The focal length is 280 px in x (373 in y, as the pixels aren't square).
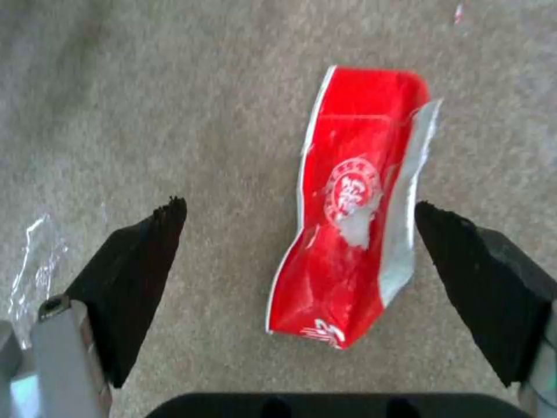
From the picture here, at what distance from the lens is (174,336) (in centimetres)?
22.7

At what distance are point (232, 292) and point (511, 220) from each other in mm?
211

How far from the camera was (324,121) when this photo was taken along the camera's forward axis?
212mm

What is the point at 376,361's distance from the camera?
202mm

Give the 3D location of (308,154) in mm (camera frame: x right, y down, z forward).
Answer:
(22, -32, 213)

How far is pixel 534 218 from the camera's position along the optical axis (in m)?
0.202

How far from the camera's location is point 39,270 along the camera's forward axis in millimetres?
258

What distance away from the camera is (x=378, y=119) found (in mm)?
198

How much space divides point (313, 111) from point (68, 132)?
0.789 ft

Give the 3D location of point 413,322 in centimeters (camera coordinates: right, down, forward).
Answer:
(9.6, 6.0, 20.3)

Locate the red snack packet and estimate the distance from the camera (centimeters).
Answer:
(348, 209), 18.8 centimeters

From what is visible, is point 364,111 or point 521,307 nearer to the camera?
point 521,307

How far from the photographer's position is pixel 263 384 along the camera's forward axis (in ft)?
0.693

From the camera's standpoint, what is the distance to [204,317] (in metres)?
0.225

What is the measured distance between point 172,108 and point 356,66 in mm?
167

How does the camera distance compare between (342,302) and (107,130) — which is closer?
(342,302)

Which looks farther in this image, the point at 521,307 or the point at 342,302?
the point at 342,302

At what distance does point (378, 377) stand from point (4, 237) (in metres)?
0.346
